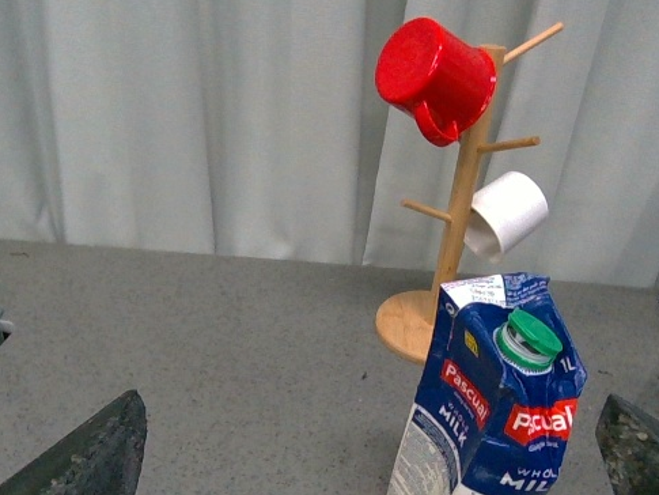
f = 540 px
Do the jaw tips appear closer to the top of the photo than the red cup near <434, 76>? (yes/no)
No.
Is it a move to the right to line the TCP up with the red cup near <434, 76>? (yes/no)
Yes.
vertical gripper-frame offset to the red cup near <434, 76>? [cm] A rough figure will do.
That's 2 cm up, gripper frame.
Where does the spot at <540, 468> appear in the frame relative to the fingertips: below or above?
In the frame, the spot at <540, 468> is below the fingertips.
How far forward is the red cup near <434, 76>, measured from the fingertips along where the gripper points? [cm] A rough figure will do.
35 cm forward.
